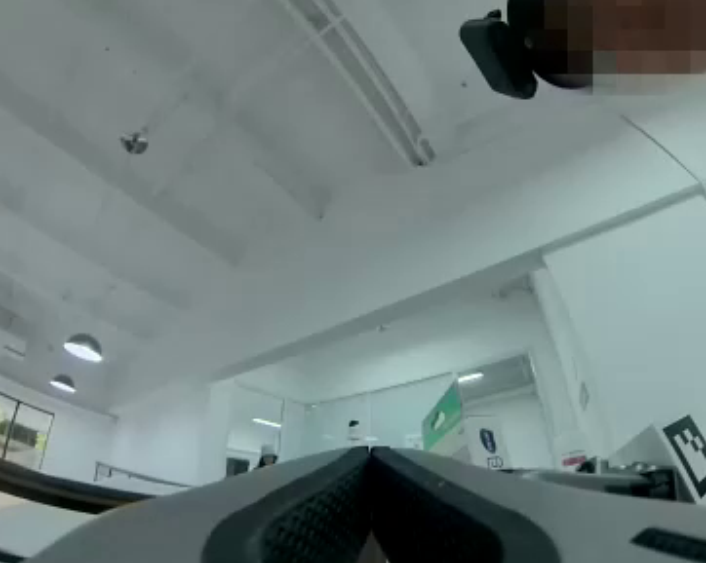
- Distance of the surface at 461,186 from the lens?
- approximately 8.0 ft
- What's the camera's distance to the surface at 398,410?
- approximately 13.4 ft
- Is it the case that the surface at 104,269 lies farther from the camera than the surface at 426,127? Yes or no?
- yes
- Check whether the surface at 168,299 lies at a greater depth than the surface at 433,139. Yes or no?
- yes
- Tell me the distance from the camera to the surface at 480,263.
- approximately 6.4 ft
